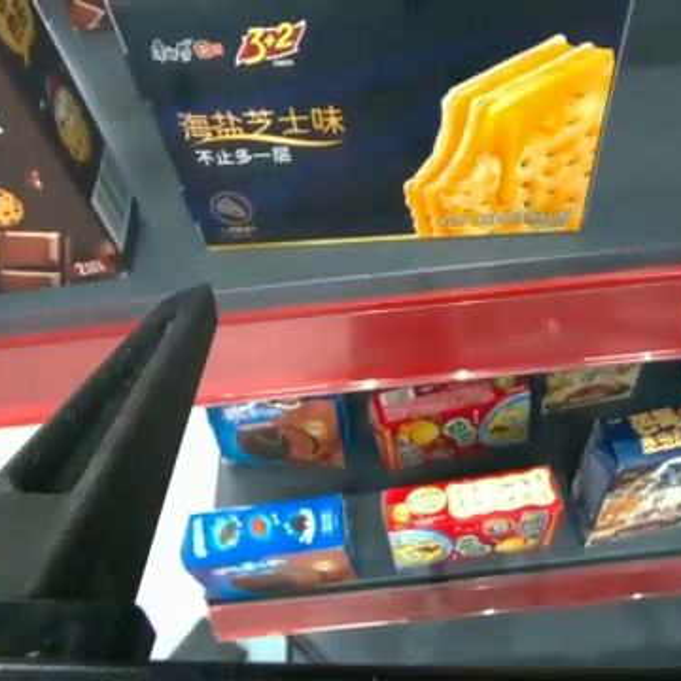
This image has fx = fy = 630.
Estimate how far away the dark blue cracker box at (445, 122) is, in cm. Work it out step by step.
Actual span ≈ 14.9 cm
Opposite edges: (157, 122), (604, 122)
Apparent span = 604 - 157 = 447 px
Depth = focal length · actual span / apparent span = 630 · 14.9 / 447 = 21.0 cm
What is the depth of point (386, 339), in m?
0.24
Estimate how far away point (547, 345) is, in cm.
24.8
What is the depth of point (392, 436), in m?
0.57
